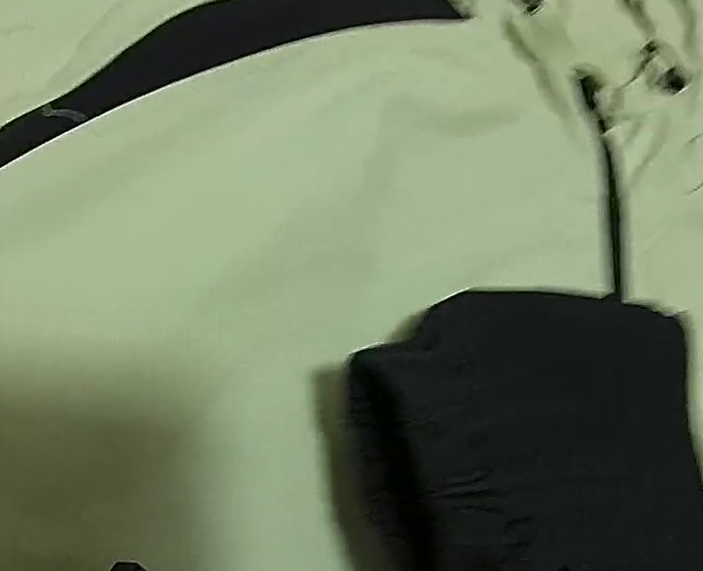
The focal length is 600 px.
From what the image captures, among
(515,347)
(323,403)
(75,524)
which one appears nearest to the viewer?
(75,524)

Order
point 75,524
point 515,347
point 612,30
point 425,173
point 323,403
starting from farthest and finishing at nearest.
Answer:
point 612,30, point 425,173, point 515,347, point 323,403, point 75,524

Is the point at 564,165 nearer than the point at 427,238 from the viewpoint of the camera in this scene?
No

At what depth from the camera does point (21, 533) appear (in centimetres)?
11.1

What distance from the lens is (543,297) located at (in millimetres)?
196

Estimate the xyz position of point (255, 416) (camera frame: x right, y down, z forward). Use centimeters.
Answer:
(-2.4, 3.2, 14.7)

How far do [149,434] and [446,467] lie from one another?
0.074m

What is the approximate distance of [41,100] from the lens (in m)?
0.161

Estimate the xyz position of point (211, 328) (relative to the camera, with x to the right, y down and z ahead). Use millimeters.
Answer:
(-36, 10, 153)

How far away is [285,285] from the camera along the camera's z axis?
0.167 meters

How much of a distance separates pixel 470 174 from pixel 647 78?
0.585 feet

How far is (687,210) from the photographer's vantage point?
28.7cm

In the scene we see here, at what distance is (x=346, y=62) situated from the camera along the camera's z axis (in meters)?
0.210

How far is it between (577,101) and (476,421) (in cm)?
19.4

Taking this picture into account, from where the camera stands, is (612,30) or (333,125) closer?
(333,125)

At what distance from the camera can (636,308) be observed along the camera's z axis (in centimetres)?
20.9

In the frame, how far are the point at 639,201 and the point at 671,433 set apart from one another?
0.123 metres

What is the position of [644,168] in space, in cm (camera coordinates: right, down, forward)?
(14.9, -6.6, 28.2)

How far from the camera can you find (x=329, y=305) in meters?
0.170

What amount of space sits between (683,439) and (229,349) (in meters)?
0.165

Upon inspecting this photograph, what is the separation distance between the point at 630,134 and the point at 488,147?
0.361 ft

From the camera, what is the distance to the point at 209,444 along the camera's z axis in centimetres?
13.8

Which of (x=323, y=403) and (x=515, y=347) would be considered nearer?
(x=323, y=403)
